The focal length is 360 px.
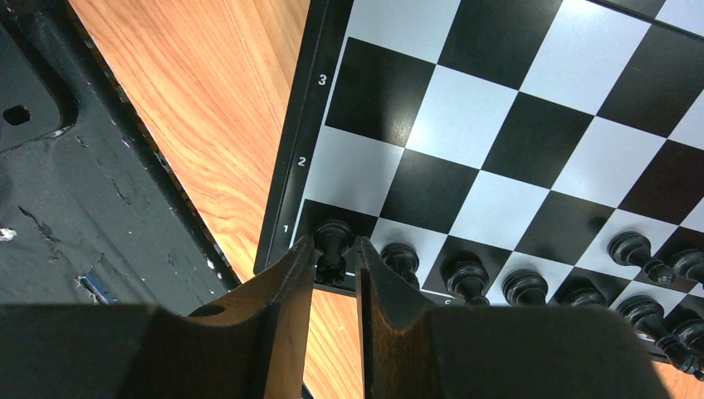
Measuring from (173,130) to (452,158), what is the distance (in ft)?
0.38

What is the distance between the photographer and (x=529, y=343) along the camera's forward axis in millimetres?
32

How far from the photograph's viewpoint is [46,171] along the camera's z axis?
153mm

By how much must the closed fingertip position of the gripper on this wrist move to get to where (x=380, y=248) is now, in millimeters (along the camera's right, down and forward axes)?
(20, 3, 7)

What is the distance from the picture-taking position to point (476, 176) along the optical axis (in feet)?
0.46

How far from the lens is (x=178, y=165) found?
15.5 centimetres

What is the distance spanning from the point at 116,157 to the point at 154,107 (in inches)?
1.20

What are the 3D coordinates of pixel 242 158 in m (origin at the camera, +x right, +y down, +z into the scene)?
(-0.046, -0.017, 0.154)

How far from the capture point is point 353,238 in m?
0.15

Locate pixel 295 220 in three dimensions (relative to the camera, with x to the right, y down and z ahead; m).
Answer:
(-0.022, 0.010, 0.150)

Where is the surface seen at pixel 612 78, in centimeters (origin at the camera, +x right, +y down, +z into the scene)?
(9.2, -4.2, 12.4)

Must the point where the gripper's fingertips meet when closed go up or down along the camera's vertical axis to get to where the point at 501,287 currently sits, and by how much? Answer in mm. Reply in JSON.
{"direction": "down", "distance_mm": 23}

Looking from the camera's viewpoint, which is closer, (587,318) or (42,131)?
(587,318)

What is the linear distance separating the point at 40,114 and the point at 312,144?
10.5cm

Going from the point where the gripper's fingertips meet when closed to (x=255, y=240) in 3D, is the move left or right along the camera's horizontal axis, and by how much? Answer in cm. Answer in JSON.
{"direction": "left", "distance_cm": 4.0}

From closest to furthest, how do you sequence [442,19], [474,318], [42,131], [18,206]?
[474,318]
[442,19]
[42,131]
[18,206]

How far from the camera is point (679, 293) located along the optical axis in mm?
171

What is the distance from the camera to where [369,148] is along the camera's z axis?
0.444ft

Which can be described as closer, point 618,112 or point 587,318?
point 587,318

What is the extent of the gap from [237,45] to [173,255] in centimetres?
10.7

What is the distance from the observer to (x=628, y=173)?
0.461ft

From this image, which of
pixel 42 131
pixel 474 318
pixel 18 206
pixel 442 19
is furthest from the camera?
pixel 18 206

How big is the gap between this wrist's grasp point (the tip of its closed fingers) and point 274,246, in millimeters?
28

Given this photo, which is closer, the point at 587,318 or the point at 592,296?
the point at 587,318

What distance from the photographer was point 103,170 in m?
0.16

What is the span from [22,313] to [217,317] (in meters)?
0.03
